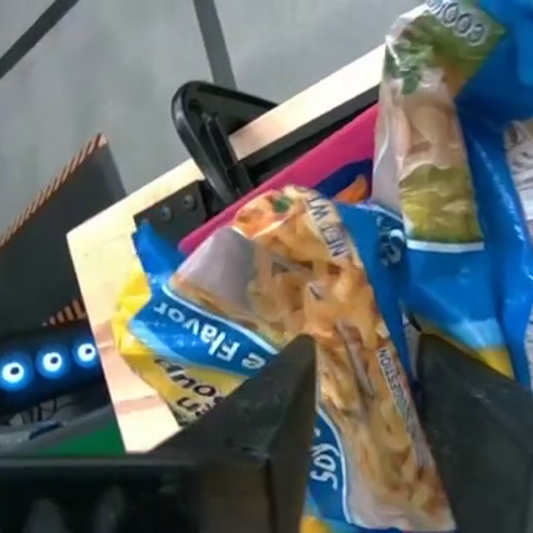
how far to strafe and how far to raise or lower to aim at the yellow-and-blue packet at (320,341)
left: 11 mm, then up: 5 mm
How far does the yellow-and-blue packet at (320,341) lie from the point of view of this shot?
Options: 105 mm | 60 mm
105 mm
